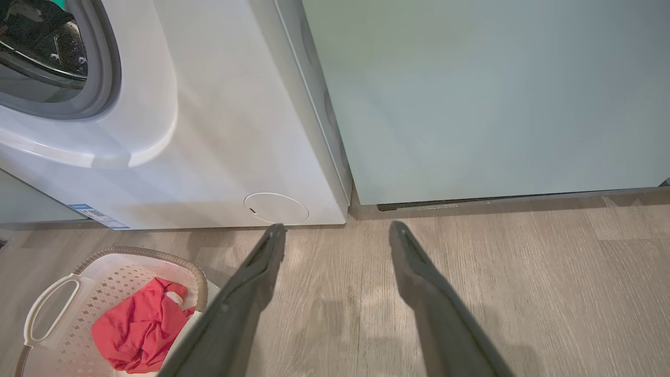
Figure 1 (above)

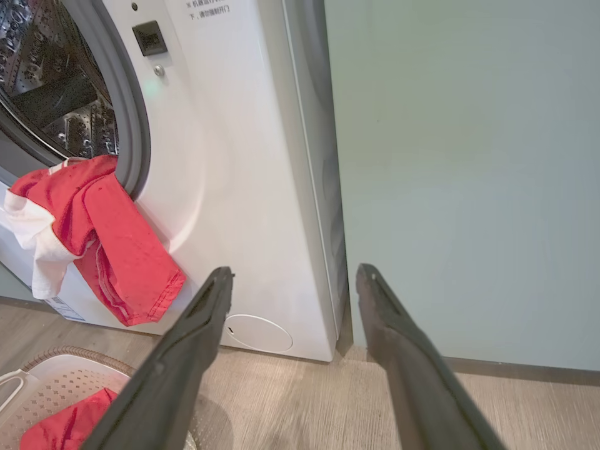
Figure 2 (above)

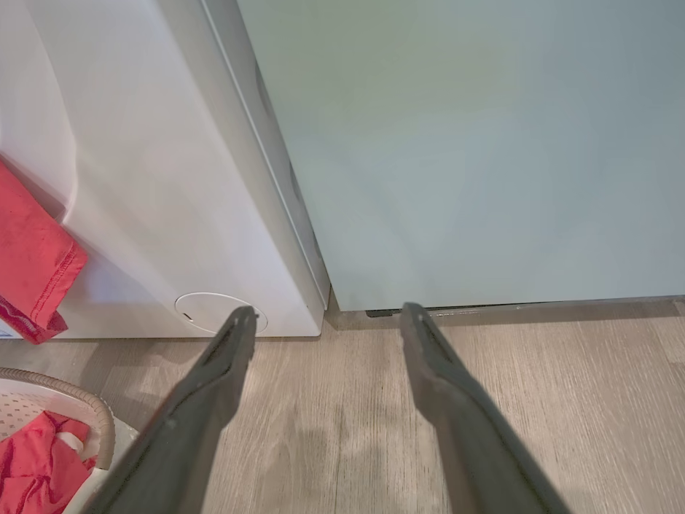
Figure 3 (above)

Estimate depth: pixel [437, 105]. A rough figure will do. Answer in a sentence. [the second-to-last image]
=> Pixel [437, 105] has a depth from the camera of 205 mm.
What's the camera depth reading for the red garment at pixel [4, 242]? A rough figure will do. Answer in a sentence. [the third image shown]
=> The distance between the lens and the red garment at pixel [4, 242] is 286 mm.
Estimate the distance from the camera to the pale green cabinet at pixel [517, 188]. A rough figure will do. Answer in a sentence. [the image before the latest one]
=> The depth of the pale green cabinet at pixel [517, 188] is 232 mm.
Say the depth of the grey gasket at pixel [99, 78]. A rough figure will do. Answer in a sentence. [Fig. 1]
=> The grey gasket at pixel [99, 78] sits 271 mm from the camera.
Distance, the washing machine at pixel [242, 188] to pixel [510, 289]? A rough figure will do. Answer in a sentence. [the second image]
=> In the real scene, the washing machine at pixel [242, 188] and pixel [510, 289] are separated by 281 mm, point to point.
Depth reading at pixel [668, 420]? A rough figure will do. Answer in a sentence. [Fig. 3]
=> In camera coordinates, pixel [668, 420] has a depth of 369 mm.
